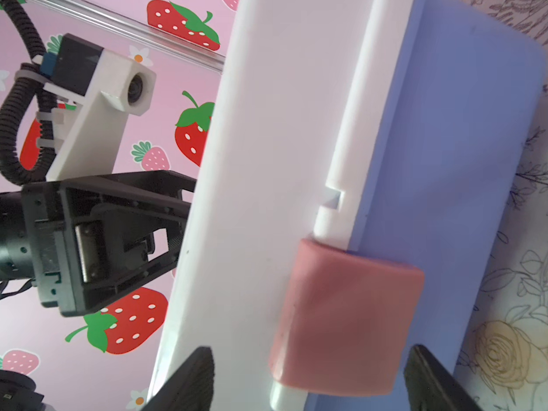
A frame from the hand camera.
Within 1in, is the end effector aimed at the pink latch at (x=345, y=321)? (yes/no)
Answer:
Yes
